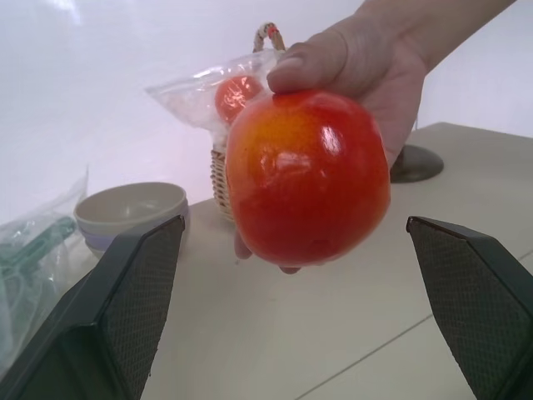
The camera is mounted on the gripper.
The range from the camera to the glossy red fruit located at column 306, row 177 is 10.2 cm.
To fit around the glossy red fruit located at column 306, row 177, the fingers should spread 5.5 cm.
